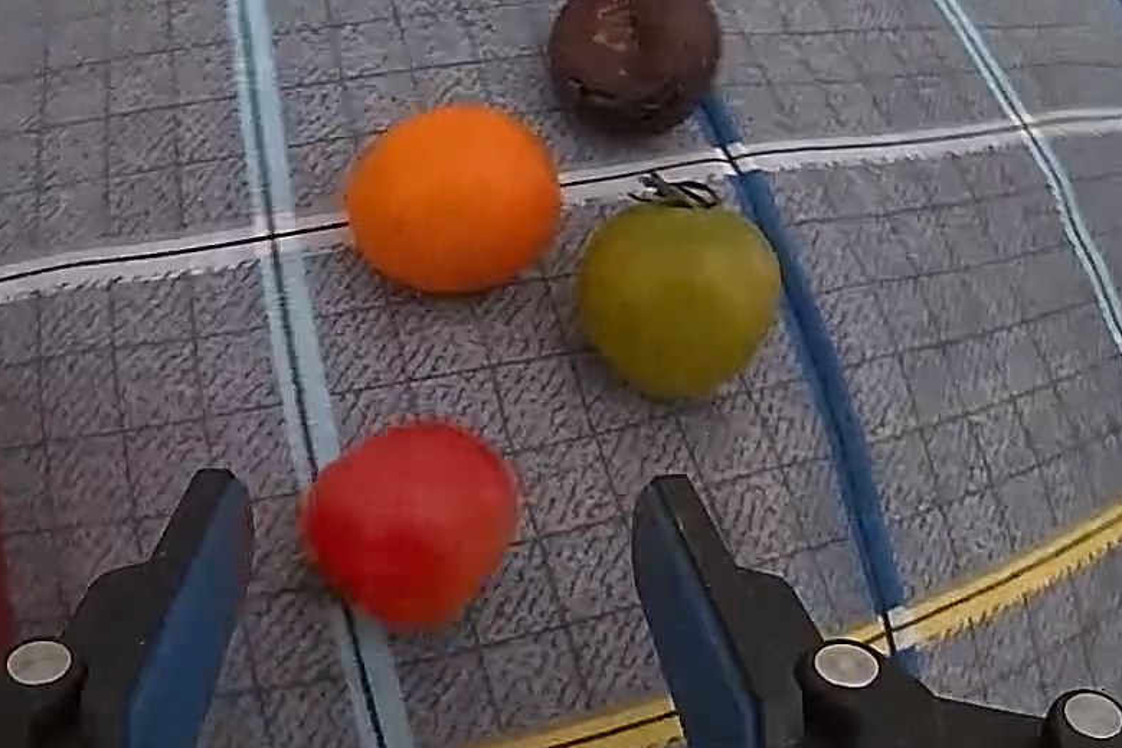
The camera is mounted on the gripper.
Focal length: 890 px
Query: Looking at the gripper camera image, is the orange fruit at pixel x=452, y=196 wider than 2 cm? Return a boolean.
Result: true
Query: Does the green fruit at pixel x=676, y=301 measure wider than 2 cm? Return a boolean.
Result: true
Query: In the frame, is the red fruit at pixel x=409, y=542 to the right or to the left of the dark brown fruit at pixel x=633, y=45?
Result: left
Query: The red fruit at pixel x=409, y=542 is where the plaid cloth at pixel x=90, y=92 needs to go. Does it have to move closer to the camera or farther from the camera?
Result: closer
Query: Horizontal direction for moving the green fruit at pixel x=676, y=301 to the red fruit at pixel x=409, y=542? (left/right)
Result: left
